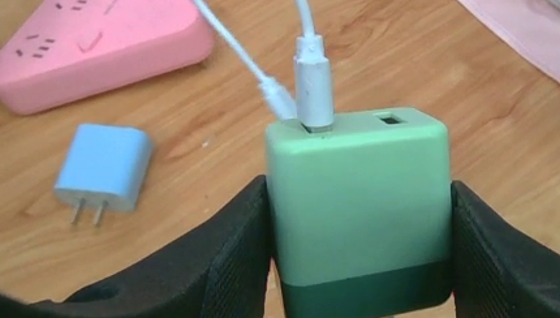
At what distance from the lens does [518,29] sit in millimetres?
397

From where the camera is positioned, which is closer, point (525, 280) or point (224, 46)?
point (525, 280)

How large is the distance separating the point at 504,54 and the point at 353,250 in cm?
31.9

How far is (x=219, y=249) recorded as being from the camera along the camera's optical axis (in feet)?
0.324

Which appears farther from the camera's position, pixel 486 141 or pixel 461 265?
pixel 486 141

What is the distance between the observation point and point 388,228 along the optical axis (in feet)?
0.399

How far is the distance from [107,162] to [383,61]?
0.192m

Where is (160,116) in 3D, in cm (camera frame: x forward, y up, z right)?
(38.0, 2.8, -7.6)

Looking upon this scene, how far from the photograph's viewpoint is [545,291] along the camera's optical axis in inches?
2.89

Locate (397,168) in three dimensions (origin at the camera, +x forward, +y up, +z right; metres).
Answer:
(0.119, -0.002, 0.025)

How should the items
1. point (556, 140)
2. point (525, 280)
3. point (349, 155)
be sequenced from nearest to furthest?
point (525, 280), point (349, 155), point (556, 140)

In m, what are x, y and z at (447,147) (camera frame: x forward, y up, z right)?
(0.121, 0.002, 0.037)

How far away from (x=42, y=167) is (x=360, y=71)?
0.210 metres

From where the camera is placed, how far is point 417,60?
391 mm

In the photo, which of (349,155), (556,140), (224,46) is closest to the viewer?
(349,155)

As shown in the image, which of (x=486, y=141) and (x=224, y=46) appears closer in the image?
(x=486, y=141)

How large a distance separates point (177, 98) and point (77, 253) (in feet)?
0.372

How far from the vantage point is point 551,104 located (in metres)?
0.366

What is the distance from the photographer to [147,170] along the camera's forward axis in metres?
0.361

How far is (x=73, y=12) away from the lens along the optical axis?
380mm

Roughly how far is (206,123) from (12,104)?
0.382 ft

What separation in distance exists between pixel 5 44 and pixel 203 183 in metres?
0.154

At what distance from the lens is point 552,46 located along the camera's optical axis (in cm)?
38.7
